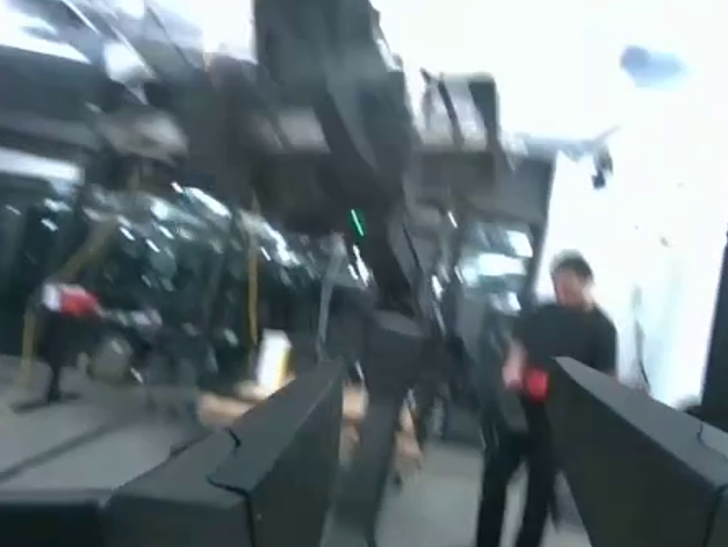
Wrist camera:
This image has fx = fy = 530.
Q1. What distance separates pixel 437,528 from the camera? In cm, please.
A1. About 285.6 cm

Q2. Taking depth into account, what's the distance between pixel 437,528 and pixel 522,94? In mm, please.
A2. About 2939 mm

